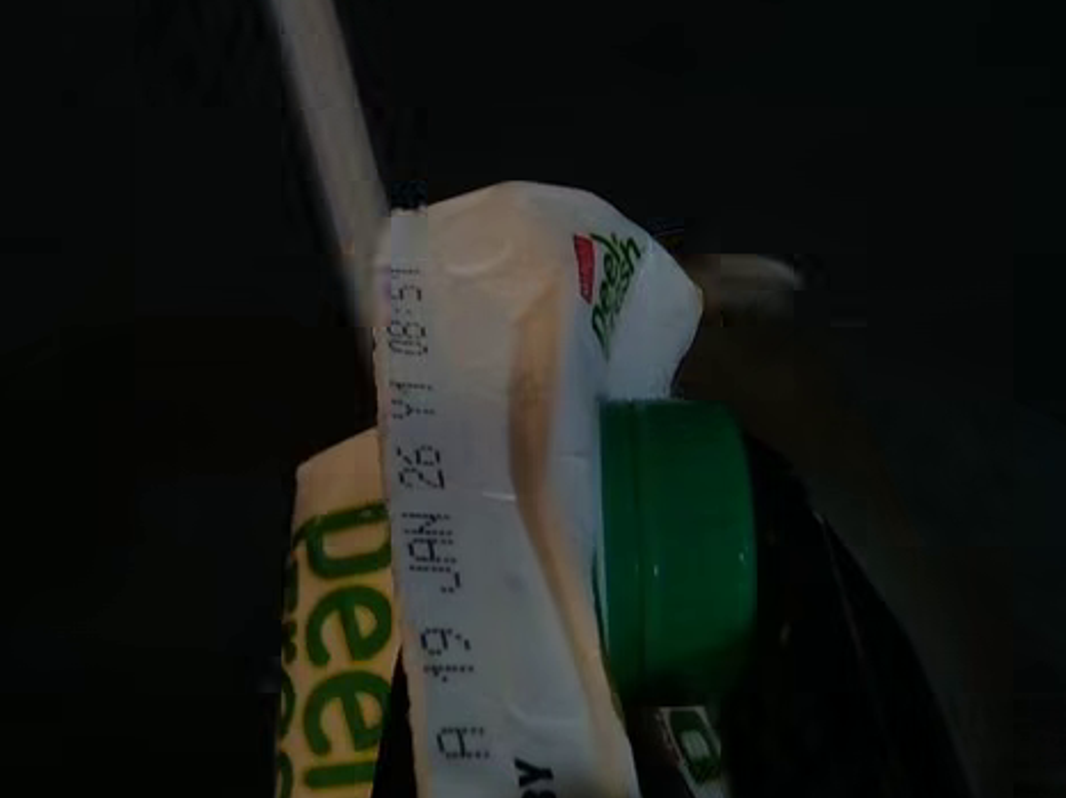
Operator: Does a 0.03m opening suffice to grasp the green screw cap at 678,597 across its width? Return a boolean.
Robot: true
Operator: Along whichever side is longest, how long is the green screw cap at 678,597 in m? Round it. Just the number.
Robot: 0.03
